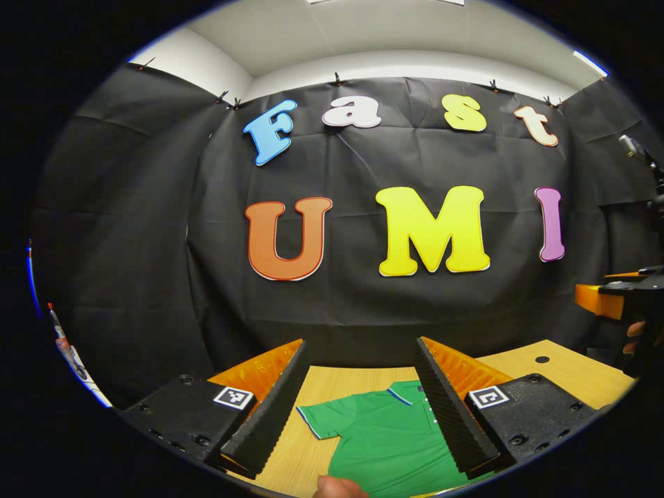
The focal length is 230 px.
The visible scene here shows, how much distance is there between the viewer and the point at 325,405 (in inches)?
15.21

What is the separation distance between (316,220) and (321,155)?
0.958 ft

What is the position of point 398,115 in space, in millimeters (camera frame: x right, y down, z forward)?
(241, -618, 712)

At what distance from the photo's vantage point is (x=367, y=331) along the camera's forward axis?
594 mm

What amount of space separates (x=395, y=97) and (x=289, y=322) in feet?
3.616

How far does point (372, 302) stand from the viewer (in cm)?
60.3

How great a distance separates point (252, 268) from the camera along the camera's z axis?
708mm

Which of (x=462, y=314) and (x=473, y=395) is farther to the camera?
(x=462, y=314)

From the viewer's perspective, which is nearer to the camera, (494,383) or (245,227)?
(494,383)

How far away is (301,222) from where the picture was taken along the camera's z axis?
0.713 m

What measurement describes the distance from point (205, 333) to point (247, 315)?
8.38 inches

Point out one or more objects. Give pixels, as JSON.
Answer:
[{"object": "green shirt", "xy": [386, 435]}, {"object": "table", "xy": [568, 377]}]

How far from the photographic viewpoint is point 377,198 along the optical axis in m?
0.654

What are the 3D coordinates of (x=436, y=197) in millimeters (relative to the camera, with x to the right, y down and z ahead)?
(313, -181, 600)

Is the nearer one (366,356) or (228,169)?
(366,356)

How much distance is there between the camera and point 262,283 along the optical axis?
2.266ft

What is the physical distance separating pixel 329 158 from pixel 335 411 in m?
0.866

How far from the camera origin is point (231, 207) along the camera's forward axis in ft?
2.560
